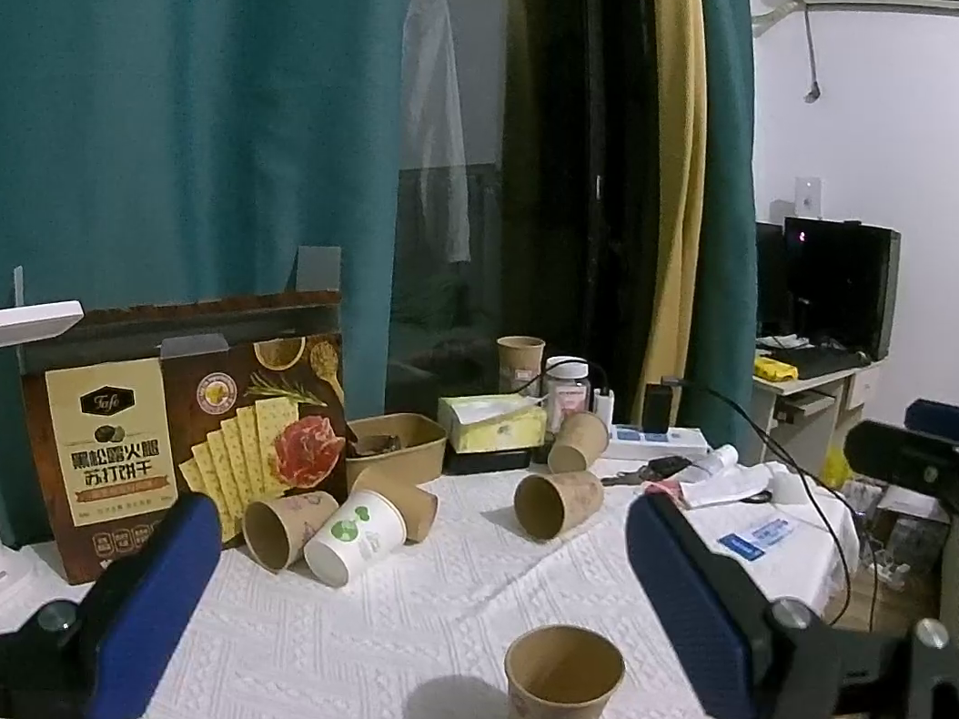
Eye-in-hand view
On the screen, which way vertically is the brown paper cup at (566, 673) from the white cup at (364, 529)? Up or down? Down
In terms of width, is the white cup at (364, 529) larger than 2.9 centimeters? Reply YES or NO. YES
To get the white cup at (364, 529) over to the brown paper cup at (566, 673), would it have to go right or left in the image? Right
Would a robot that picked up the white cup at (364, 529) and carried it to the brown paper cup at (566, 673) need to move it farther from the camera or closer to the camera? Closer
